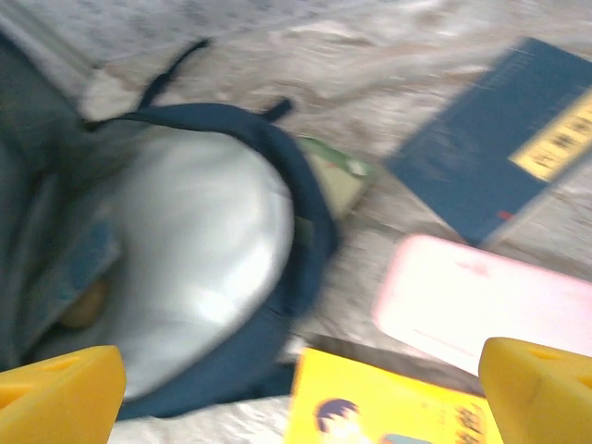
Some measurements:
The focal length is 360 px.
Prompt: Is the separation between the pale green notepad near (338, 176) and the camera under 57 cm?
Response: Yep.

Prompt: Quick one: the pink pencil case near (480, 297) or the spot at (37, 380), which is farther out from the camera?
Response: pink pencil case near (480, 297)

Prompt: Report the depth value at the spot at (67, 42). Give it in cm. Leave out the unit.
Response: 67.1

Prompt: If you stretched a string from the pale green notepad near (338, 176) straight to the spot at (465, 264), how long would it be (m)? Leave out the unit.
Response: 0.160

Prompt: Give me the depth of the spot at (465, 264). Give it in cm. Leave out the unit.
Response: 28.0

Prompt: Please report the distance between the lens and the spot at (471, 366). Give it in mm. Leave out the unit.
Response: 255

